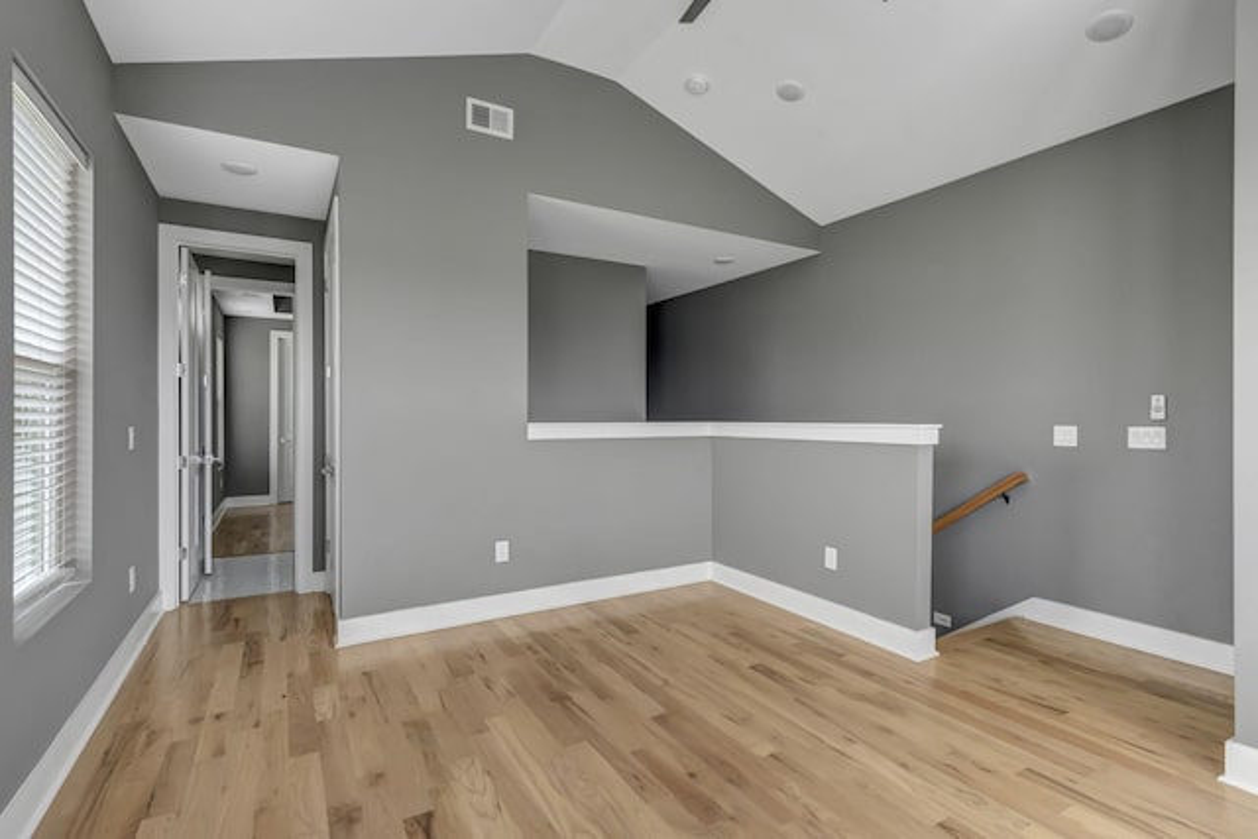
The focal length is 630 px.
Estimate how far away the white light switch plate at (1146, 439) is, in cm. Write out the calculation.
Edges: (1127, 438), (1166, 438)
True span ≈ 20.0 cm
Span in the image = 1166 - 1127 = 39 px
Depth = focal length × true span / span in the image = 630 × 20.0 / 39 = 323.1 cm
